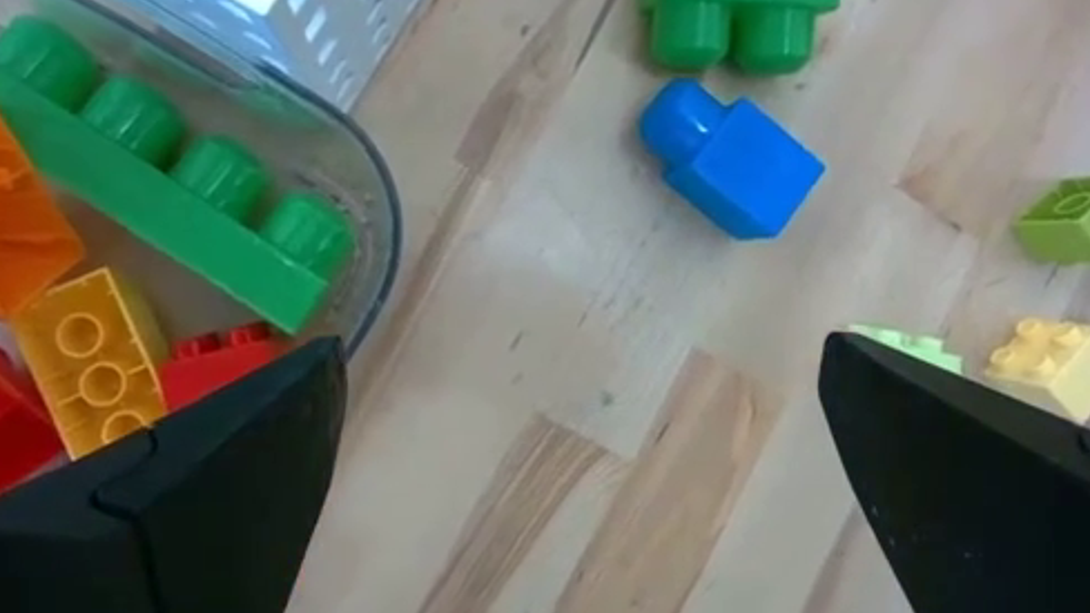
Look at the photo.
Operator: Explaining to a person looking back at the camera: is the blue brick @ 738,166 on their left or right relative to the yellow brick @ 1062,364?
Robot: right
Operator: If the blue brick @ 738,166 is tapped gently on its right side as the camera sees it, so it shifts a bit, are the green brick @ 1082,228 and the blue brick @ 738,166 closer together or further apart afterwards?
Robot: further apart
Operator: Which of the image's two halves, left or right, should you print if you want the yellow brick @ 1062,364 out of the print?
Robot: left
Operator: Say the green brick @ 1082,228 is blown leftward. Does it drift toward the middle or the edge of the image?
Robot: the middle
